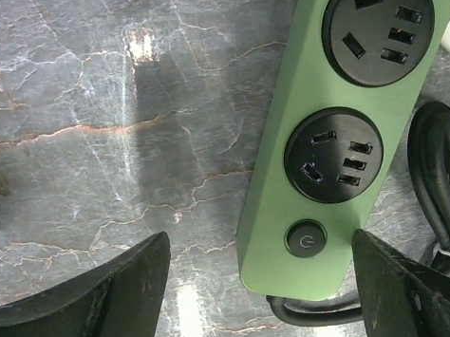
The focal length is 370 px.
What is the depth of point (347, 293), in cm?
20.3
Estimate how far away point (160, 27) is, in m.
0.14
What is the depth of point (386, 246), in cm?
12.4
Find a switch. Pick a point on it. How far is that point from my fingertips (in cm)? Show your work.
Where the fingertips would meet: at (260, 242), depth ≈ 14.9 cm
Switch: at (305, 239), depth ≈ 14.8 cm
Forward = object depth − fingertip depth = 14.8 − 14.9 = -0.1 cm
Right of the fingertips ≈ 1.8 cm
Down from the fingertips ≈ -0.1 cm
Straight-line distance = √(forward² + right² + down²) = √((-0.1)² + 1.8² + (-0.1)²) = 1.8 cm
